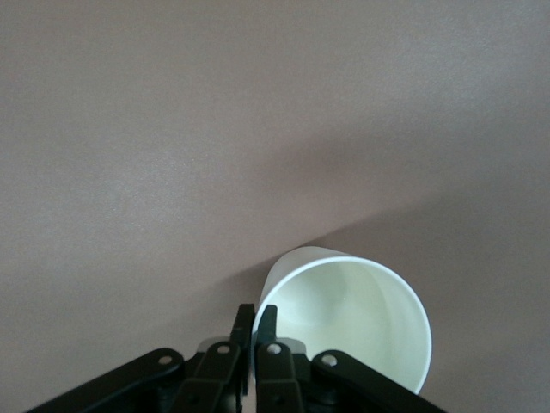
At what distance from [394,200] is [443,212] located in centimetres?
3.3

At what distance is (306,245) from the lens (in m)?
0.212

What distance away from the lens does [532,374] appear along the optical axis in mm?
221

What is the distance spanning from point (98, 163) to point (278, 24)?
140 mm

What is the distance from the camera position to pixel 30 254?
0.212 m

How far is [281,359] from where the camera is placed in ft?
0.370

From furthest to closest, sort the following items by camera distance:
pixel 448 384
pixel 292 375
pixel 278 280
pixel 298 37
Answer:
pixel 448 384, pixel 298 37, pixel 278 280, pixel 292 375

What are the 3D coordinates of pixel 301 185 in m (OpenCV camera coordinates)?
(0.015, -0.015, 0.209)

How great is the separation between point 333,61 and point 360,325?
0.161m

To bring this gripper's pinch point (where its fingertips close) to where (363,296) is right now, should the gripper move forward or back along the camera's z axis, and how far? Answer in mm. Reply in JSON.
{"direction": "forward", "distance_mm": 44}

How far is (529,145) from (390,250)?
0.109 m

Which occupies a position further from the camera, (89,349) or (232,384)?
(89,349)

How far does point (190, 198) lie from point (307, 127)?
0.279 ft

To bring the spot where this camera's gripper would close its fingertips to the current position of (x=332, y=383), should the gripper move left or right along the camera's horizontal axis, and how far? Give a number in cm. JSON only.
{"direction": "right", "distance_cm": 2.7}

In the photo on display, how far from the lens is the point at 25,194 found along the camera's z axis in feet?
0.682

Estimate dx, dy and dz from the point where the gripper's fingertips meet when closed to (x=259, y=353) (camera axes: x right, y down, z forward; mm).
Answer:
(4, -12, -47)

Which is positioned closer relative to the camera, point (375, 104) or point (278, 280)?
point (278, 280)

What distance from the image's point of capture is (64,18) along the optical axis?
198 millimetres

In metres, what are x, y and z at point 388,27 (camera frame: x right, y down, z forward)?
(0.067, -0.111, 0.200)

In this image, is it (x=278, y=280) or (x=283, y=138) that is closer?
(x=278, y=280)

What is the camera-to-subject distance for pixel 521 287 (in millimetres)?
216

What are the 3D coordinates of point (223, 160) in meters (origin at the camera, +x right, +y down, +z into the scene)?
(-0.033, -0.031, 0.207)

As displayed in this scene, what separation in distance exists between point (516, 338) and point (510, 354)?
1.2cm

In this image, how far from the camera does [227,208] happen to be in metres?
0.210

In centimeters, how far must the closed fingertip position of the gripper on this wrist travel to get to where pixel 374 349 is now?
6.9

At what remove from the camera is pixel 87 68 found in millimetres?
201

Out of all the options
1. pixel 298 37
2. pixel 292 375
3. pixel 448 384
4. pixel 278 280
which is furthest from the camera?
pixel 448 384
